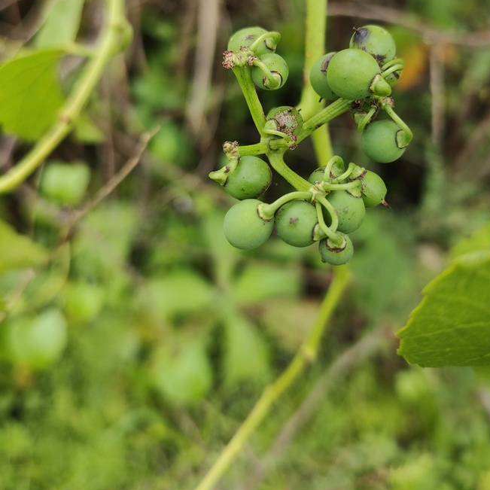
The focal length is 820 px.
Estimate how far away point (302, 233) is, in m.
0.15
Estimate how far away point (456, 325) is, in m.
0.14
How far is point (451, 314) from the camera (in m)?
0.14
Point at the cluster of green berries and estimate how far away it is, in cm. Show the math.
Location: (284, 132)
Endpoints: (281, 238), (355, 31)
Size in the image = sqrt((355 - 281)^2 + (238 - 31)^2) = 220 px
Physical size: about 4.0 cm
Depth = focal length * physical size / size in the image = 820 * 4.0 / 220 = 14.9 cm
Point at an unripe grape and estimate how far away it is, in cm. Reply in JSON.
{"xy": [351, 74], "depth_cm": 14.4}
